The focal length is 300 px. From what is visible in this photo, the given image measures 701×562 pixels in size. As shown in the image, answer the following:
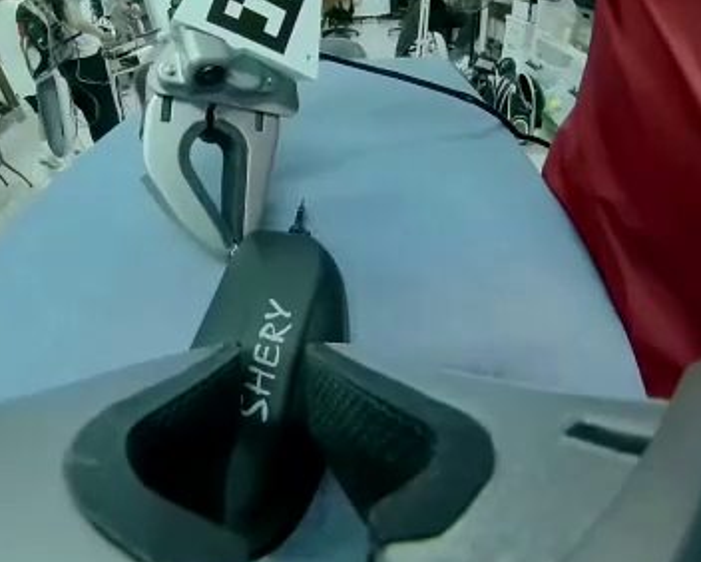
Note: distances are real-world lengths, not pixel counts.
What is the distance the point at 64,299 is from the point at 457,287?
311 mm

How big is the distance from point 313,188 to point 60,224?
0.30 meters

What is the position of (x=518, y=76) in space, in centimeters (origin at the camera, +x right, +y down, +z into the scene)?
(111.9, -116.4, 154.8)

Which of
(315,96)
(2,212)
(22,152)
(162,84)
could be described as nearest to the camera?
(162,84)

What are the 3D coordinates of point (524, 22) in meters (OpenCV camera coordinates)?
(1.572, -1.925, 1.812)

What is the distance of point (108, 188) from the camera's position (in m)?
0.28

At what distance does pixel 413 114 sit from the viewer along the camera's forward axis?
1.163ft

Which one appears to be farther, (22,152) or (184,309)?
(22,152)

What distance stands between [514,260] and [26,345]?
0.39 m

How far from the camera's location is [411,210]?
0.26 meters

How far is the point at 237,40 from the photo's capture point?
119 millimetres

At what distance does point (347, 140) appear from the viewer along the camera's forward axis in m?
0.32

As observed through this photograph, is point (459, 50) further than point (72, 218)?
Yes

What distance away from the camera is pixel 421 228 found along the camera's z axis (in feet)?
0.80

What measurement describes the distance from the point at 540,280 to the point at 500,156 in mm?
153

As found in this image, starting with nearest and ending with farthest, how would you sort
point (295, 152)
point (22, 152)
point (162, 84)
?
point (162, 84), point (295, 152), point (22, 152)

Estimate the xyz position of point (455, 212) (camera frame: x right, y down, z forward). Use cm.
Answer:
(8.9, -5.4, 25.2)

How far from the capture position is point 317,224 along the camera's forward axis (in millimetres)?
248

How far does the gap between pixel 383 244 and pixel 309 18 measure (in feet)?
0.55

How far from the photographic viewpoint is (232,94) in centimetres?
14.5

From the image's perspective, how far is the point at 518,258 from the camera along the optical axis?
0.22m

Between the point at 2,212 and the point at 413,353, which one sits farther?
the point at 2,212

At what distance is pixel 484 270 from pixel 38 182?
3.30 metres
